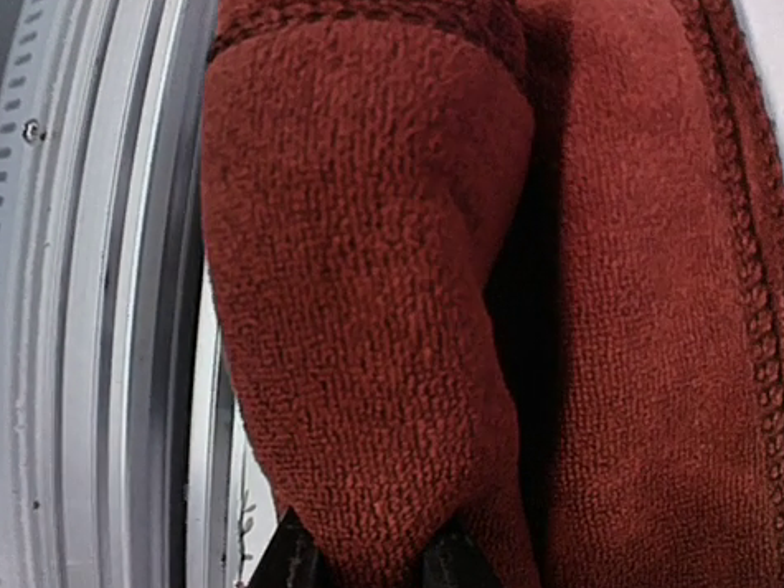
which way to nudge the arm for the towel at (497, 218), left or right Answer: right
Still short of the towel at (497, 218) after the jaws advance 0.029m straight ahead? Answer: no
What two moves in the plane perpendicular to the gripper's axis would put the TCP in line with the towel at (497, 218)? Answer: right by 0.018m / up by 0.054m
